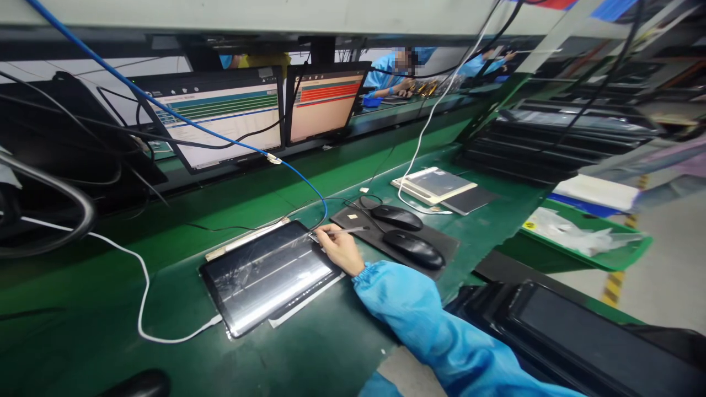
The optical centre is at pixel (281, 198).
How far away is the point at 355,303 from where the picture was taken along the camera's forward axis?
0.312 metres

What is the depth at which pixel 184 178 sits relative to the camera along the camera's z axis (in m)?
0.578

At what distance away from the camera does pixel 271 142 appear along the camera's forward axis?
2.078 ft

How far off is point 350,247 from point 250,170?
1.608 feet

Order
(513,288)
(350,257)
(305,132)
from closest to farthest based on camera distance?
(350,257) < (513,288) < (305,132)

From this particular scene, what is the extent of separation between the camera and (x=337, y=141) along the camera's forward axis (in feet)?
2.760

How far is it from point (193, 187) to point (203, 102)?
1.069 ft

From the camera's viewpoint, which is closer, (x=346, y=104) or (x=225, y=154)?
(x=225, y=154)

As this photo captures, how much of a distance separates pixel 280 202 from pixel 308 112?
0.456 meters

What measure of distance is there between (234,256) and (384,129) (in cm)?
111.8

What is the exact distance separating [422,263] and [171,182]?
2.357 feet

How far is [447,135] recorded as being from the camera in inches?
34.04

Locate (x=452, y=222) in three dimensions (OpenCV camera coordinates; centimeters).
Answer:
(43.3, 8.1, 44.0)

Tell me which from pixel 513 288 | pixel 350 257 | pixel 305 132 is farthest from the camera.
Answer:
pixel 305 132

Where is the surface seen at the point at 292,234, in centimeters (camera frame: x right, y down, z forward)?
(2.5, 10.5, 38.6)

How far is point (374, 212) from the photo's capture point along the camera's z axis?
0.440m

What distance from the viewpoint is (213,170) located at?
61.7cm

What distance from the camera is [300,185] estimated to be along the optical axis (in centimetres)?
57.5

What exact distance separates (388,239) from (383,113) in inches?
77.49

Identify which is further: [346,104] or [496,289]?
[346,104]

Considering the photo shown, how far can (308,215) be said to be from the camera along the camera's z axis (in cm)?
45.4

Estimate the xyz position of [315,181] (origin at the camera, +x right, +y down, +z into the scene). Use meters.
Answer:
(0.122, -0.080, 0.609)

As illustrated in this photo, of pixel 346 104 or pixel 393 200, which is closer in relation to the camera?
pixel 393 200
